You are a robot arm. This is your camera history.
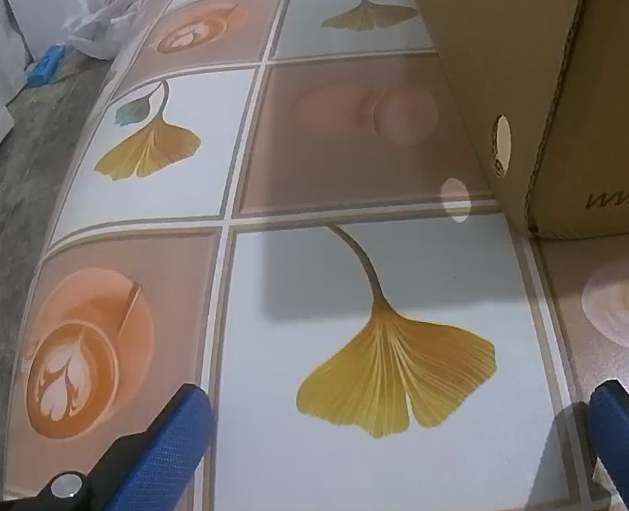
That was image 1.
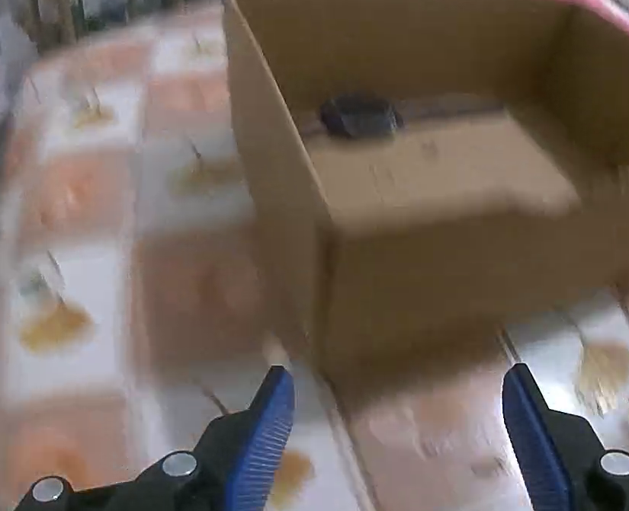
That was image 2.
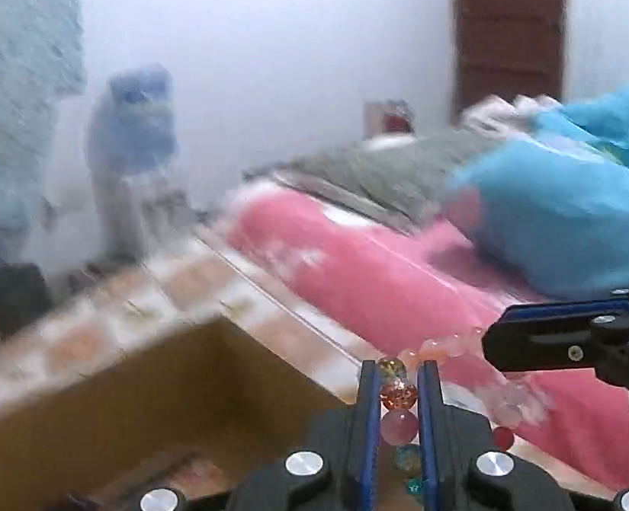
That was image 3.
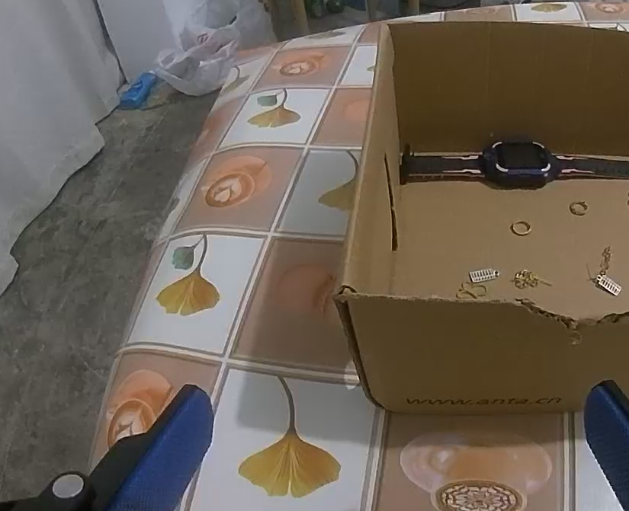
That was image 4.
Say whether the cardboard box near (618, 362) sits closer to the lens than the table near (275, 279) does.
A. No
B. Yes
B
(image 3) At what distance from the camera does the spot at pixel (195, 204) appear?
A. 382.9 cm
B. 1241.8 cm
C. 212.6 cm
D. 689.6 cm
C
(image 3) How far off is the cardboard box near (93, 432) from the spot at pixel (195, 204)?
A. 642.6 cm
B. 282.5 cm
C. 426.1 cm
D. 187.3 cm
D
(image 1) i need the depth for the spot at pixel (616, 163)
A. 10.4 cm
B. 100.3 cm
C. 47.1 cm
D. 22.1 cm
A
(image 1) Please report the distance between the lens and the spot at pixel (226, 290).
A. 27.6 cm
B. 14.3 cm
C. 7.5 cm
B
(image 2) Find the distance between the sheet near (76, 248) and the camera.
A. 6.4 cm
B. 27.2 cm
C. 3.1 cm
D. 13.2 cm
B
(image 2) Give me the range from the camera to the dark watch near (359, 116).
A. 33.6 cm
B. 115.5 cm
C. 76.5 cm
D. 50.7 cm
A
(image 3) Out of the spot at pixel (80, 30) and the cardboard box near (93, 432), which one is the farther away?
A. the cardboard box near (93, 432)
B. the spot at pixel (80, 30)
B
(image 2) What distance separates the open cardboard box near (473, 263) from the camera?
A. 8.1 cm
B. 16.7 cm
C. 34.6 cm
B
